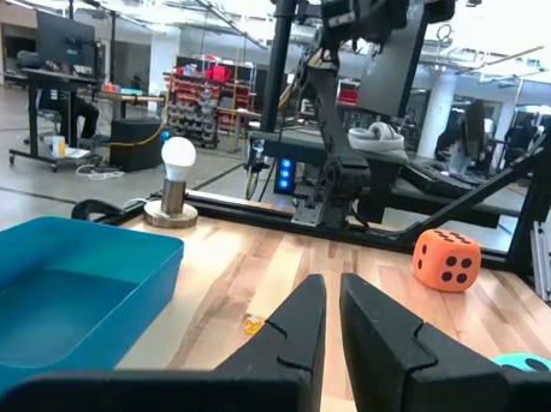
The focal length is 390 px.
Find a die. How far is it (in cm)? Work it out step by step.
Pixel: (448, 254)
Endpoints: (414, 254), (479, 268)
Apparent size = √((479 - 414)² + (268 - 254)²) = 66 px
Actual size ≈ 10.0 cm
Distance = focal length × actual size / apparent size = 390 × 10.0 / 66 = 59.1 cm
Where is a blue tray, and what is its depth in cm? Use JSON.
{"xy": [39, 300], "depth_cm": 41.4}
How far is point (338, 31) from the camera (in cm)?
60.3
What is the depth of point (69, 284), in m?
0.455
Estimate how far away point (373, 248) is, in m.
0.761
